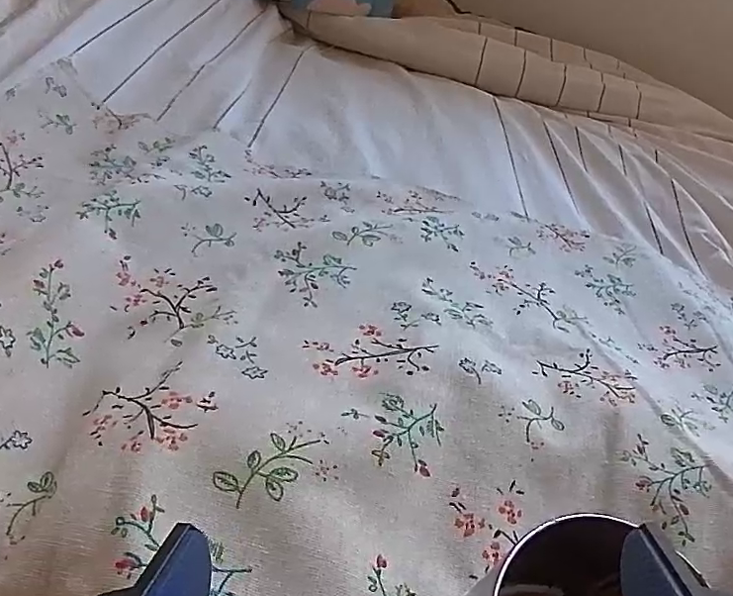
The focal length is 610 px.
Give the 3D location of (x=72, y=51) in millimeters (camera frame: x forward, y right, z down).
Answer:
(467, -261, -223)

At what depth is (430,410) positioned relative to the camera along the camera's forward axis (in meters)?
0.25

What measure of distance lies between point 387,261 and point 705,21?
0.85 metres

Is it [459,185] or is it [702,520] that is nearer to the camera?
[702,520]

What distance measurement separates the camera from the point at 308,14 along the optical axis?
75.8cm

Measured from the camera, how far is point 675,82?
0.89m

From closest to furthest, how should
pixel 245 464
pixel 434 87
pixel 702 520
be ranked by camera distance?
1. pixel 245 464
2. pixel 702 520
3. pixel 434 87

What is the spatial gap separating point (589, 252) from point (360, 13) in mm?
503

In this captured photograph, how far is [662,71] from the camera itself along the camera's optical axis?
886mm

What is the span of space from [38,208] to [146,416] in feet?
0.74

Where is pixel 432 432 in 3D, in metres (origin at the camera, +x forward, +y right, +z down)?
(0.247, 0.027, 0.055)

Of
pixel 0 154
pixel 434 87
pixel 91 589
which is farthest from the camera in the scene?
pixel 434 87

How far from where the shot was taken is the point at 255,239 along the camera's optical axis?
0.36 metres

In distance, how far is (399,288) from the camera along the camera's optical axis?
13.61 inches

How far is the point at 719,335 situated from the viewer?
37.0cm

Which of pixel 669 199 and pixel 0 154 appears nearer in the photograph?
pixel 0 154

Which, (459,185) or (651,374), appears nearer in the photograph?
(651,374)

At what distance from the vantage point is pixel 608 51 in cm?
88.9

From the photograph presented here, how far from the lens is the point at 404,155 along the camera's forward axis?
1.784ft

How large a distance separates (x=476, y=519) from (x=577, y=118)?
24.91 inches

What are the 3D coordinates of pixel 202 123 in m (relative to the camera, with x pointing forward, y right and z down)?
(0.494, -0.140, -0.150)

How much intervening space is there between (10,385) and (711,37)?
3.497ft

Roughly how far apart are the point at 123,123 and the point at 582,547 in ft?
1.51
